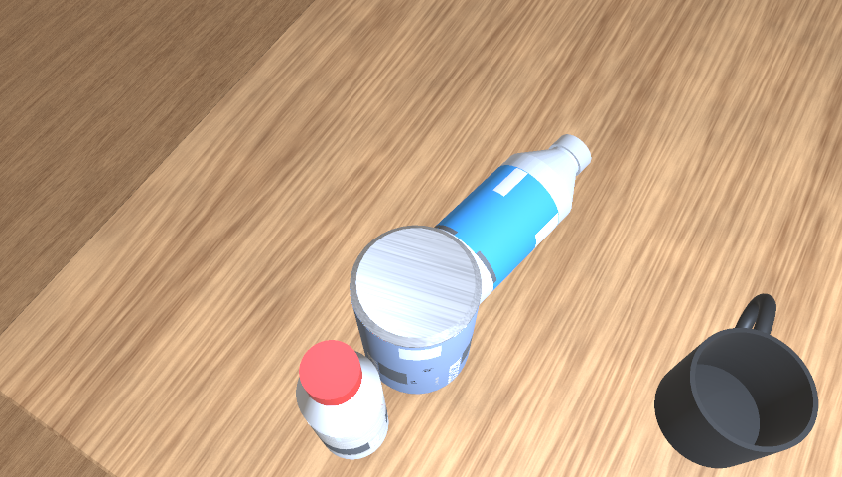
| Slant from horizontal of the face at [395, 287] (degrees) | 0 |
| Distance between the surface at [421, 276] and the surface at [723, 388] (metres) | 0.23 |
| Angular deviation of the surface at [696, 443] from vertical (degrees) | 1 |
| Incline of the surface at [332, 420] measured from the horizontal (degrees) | 68 |
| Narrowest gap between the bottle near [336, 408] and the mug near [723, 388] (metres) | 0.18 |
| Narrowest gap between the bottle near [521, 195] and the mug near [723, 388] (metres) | 0.12 |
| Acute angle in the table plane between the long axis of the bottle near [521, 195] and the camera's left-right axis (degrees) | 46 |
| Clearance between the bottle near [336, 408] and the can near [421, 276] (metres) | 0.01 |
